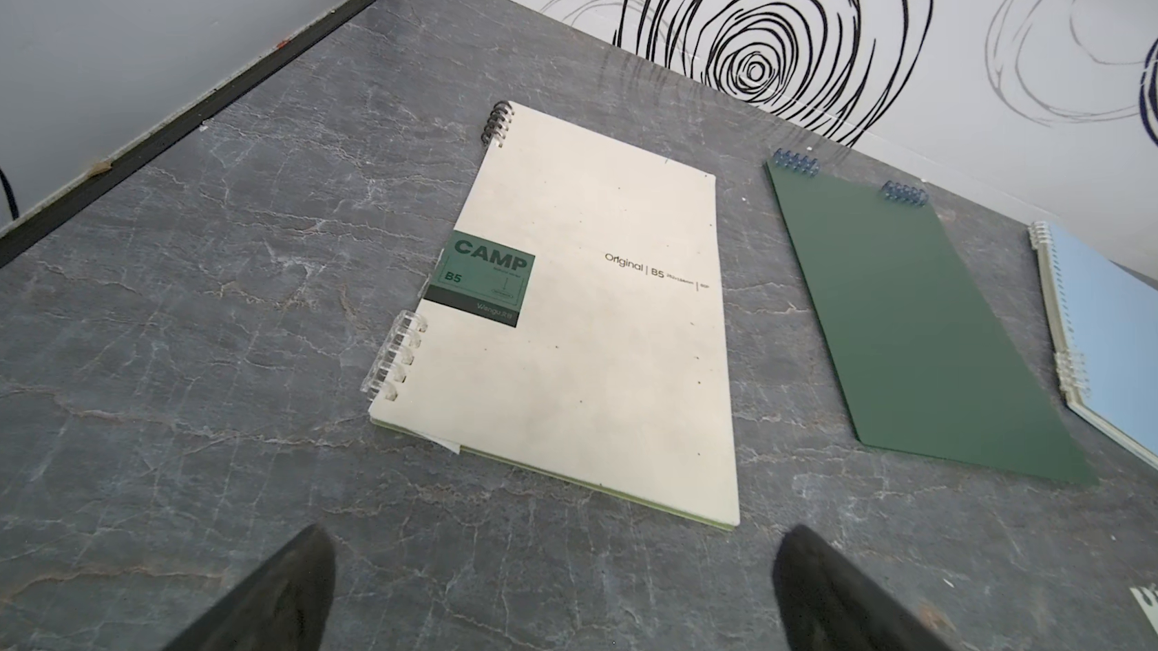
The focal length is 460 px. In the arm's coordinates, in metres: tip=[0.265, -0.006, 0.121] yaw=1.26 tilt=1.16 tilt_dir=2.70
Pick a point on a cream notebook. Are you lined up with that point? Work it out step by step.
Cream notebook: pixel (602, 325)
Where the gripper would land, going straight down: (475, 602)
Gap right in the picture ~ 0.061 m
Gap up in the picture ~ 0.132 m
Picture right, in the arm's axes = (cos(yaw), sin(yaw)) = (cos(1.26), sin(1.26)) = (0.306, 0.952)
Picture up, in the arm's axes = (-sin(yaw), cos(yaw)) = (-0.952, 0.306)
Move = gap right * picture right + gap up * picture up = 0.061 * (0.306, 0.952) + 0.132 * (-0.952, 0.306) = (-0.107, 0.098) m
Goal = tip + move = (0.265, -0.006) + (-0.107, 0.098) = (0.158, 0.092) m
Distance to move = sqrt((-0.107)**2 + 0.098**2) = 0.145 m
Lined up (within 0.02 m)? 0.145 >= 0.02, so no
